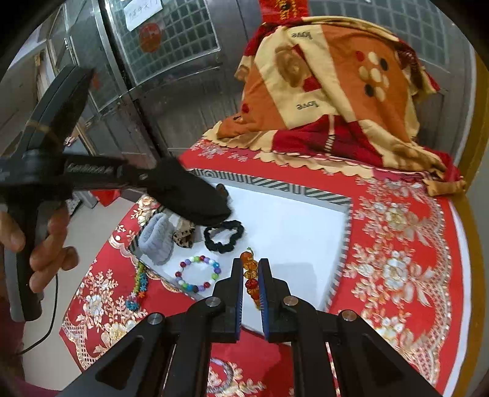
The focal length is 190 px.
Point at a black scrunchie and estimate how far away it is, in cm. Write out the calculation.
Position in the image: (229, 225)
Opposite edges: (205, 244), (244, 230)
Size in the image = √((244 − 205)² + (244 − 230)²) = 41 px
Real size ≈ 6.7 cm
Distance from the camera = focal length × real size ÷ size in the image = 190 × 6.7 ÷ 41 = 31.0 cm
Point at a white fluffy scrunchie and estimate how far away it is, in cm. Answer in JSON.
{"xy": [155, 240], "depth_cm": 28.1}
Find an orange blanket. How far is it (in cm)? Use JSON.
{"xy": [335, 86], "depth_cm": 35.2}
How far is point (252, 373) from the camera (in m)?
0.173
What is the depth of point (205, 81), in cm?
65.1
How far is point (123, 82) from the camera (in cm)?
74.4
